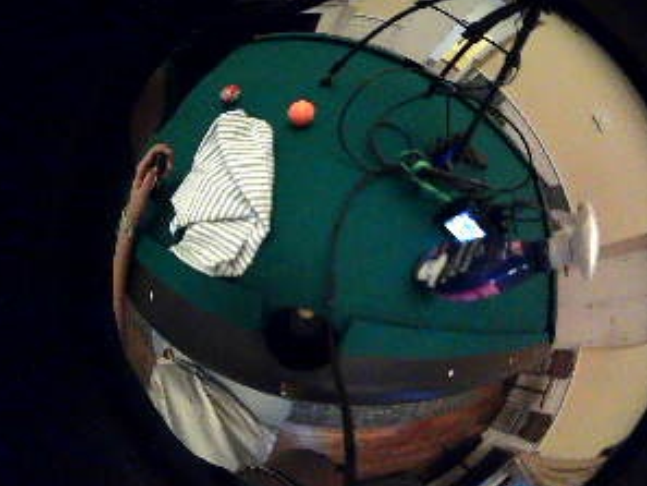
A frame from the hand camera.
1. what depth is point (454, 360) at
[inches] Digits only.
8.7
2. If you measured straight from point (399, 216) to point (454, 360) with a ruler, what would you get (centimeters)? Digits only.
33.6
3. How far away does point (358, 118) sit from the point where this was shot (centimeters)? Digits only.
36.2
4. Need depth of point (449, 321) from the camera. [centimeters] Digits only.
26.3
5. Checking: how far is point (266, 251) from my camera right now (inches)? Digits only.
11.3
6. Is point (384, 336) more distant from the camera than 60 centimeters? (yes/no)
No
